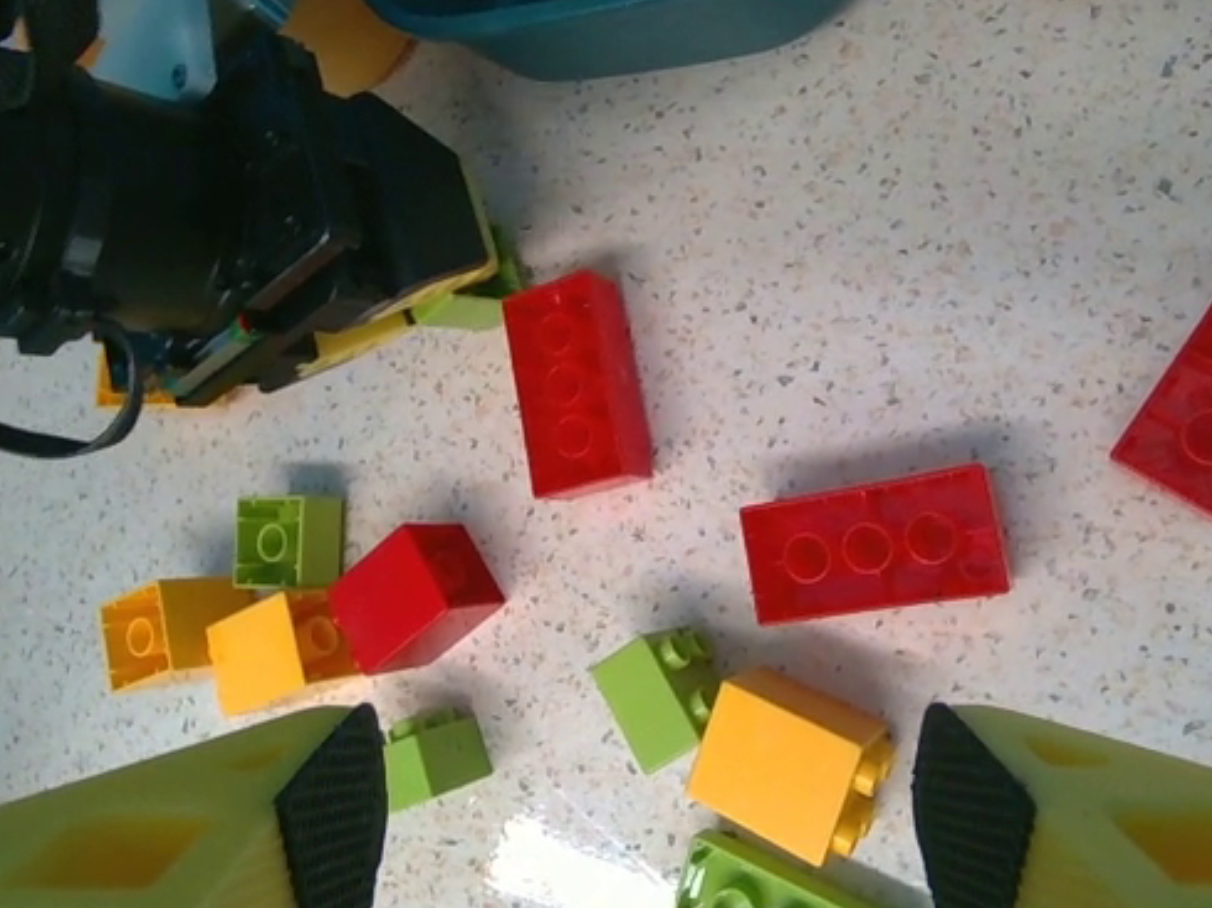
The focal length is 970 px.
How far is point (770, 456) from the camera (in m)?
0.28
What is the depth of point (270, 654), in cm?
31.4
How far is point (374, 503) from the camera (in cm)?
34.3
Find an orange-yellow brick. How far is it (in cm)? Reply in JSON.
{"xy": [792, 760], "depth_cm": 23.7}
